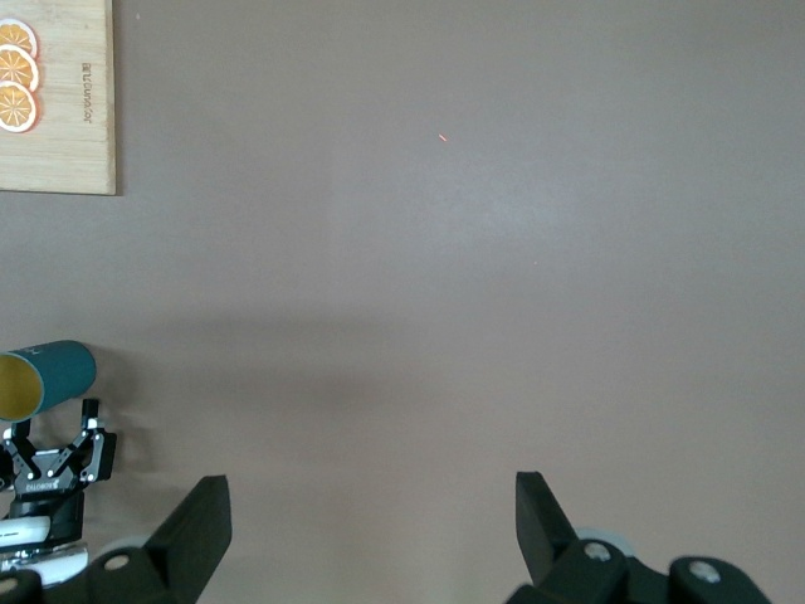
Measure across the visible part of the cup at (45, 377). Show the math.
Actual size: about 7.5 cm
Edges: (38, 345), (51, 406)
Size in pixels = sqrt((51 - 38)^2 + (406 - 345)^2) = 62 px
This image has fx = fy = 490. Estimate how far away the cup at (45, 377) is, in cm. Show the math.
Distance = focal length * actual size / size in pixels = 490 * 7.5 / 62 = 59.3 cm
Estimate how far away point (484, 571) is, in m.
0.67
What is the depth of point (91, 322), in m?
0.63
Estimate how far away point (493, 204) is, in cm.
60.7
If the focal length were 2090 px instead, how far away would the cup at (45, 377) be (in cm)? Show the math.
Distance = focal length * actual size / size in pixels = 2090 * 7.5 / 62 = 252.8 cm
